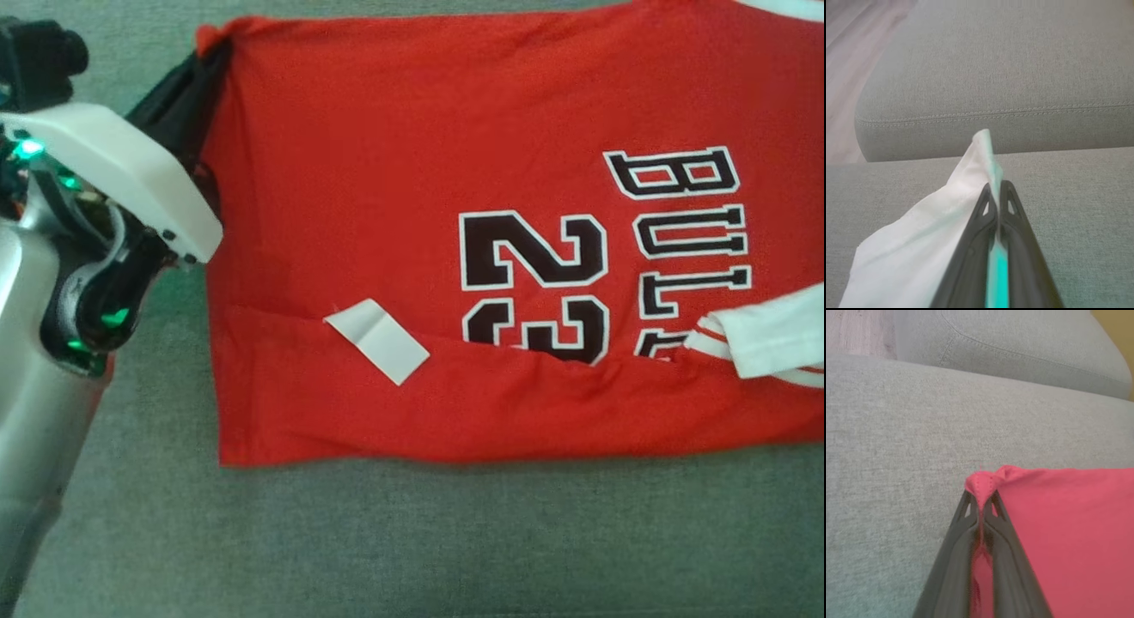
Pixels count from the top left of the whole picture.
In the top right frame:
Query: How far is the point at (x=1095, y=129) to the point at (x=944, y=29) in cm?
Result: Approximately 33.1 cm.
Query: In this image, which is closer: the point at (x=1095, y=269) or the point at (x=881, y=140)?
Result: The point at (x=1095, y=269).
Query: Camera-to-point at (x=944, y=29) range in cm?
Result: Approximately 41.7 cm.
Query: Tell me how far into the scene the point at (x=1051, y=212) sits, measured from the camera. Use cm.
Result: Approximately 15.3 cm.
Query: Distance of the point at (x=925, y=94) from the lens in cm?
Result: Approximately 33.3 cm.
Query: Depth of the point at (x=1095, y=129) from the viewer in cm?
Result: Approximately 27.3 cm.
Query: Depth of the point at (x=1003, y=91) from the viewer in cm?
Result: Approximately 30.1 cm.
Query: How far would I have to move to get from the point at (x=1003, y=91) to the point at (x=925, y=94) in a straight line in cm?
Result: Approximately 12.0 cm.
